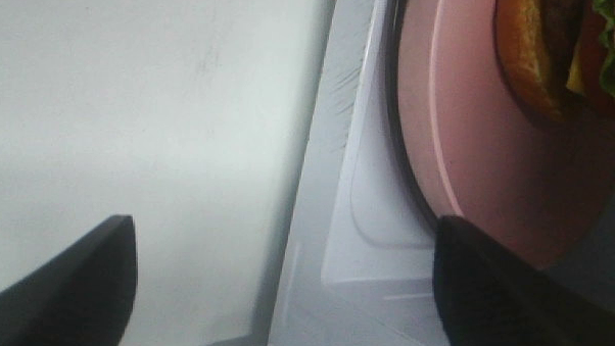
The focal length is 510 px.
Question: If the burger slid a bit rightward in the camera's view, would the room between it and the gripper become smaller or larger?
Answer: larger

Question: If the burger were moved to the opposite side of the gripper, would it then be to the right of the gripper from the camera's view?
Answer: no

